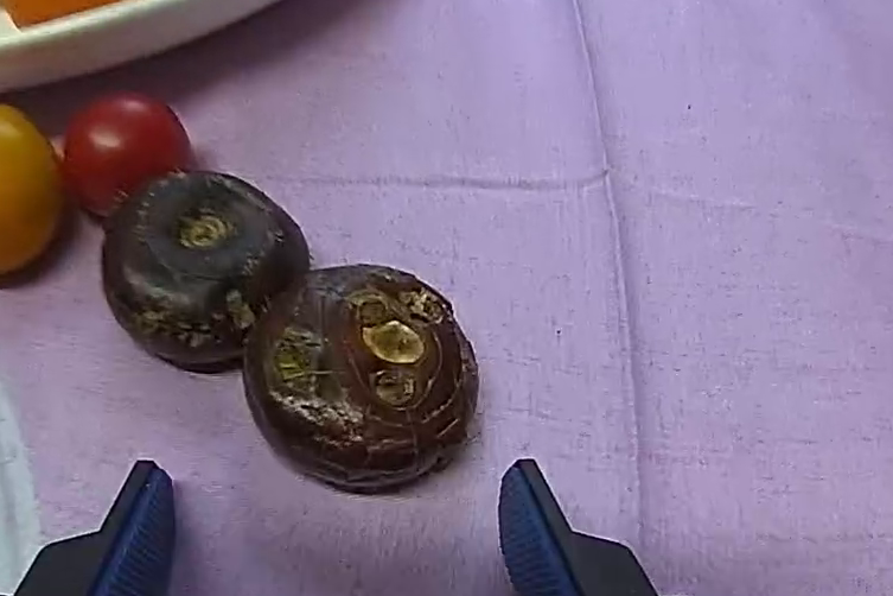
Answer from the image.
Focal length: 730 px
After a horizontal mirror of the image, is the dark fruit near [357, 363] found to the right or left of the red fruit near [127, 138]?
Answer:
Left
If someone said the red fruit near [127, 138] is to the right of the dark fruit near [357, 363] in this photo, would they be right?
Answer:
No
